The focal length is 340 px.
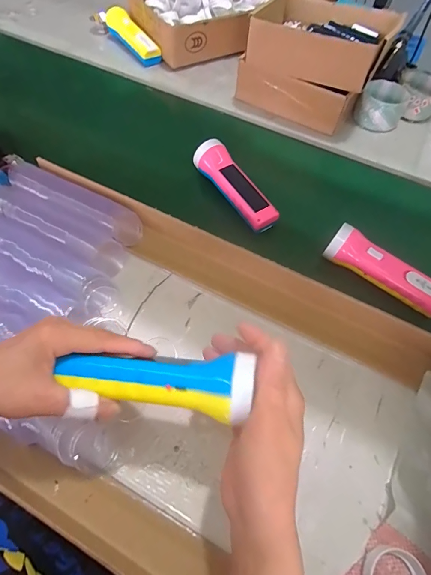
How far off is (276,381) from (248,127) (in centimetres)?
56.3

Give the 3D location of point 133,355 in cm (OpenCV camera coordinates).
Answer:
(-6.3, 5.3, 26.4)

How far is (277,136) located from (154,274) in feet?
1.232

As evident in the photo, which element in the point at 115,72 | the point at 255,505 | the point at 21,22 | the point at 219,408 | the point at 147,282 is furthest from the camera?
the point at 21,22

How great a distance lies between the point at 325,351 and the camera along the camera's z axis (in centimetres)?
41.0

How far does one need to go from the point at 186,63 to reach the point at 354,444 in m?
0.735

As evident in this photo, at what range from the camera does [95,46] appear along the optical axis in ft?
2.460

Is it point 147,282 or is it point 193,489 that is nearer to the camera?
point 193,489

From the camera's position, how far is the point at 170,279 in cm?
45.3

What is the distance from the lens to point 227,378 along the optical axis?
0.819 ft

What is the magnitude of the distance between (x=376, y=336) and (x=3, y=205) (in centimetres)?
50.6

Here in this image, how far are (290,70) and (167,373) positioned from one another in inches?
21.72

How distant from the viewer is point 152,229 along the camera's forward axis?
46.3cm

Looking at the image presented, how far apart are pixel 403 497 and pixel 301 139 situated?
55.3 cm

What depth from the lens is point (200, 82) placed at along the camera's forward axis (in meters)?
0.684

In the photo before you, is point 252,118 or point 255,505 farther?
point 252,118

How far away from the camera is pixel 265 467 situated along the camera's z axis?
0.213m

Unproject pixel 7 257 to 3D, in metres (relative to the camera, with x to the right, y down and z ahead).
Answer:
(-0.263, -0.038, 0.431)

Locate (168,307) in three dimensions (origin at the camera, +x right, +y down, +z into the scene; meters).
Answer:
(-0.060, 0.026, 0.433)

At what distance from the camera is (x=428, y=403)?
1.217 ft

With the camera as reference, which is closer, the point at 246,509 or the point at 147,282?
the point at 246,509

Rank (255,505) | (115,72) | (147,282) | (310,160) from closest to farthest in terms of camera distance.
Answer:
(255,505)
(147,282)
(310,160)
(115,72)

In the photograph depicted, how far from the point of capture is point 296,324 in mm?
434
